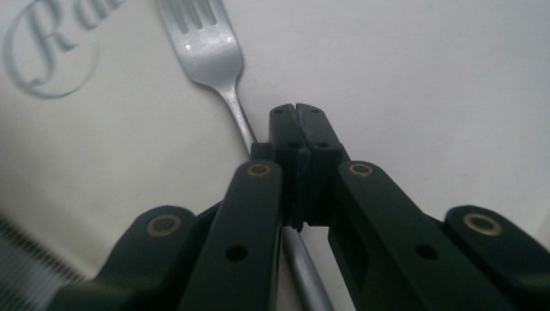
I want to know how far point <252, 29> is from the camera. [centimeters] Return JSON.
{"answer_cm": 12}

Depth reading at point <332, 58>? [centimeters] Return JSON.
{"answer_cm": 12}

Relative to the camera, is point <145, 35> farther off than point <280, 154>? Return JSON.
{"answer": true}

What's the range from the camera to point <40, 149>? [centimeters] Return JSON.
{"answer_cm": 10}

From where this photo was taken, how far away is point <22, 200>? [centimeters] Return JSON.
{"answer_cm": 10}

Determine whether point <44, 187> is positioned at a distance of less than 6.6 cm from the camera. Return JSON.
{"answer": false}

